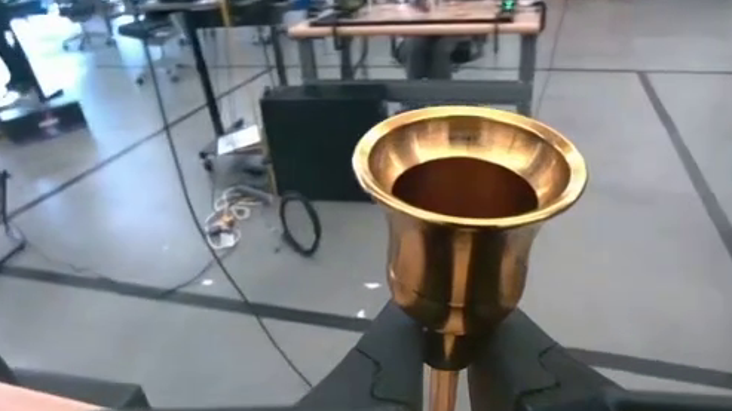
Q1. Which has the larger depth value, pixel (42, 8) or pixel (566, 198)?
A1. Pixel (42, 8).

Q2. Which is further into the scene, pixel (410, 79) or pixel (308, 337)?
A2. Pixel (410, 79).

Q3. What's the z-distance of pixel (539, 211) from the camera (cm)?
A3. 7cm.

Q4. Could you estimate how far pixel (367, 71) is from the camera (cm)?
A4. 302cm.

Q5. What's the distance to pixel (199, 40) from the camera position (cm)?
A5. 300cm.

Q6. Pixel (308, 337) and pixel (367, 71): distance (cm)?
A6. 183cm.

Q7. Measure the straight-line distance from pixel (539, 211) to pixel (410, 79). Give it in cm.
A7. 263cm.

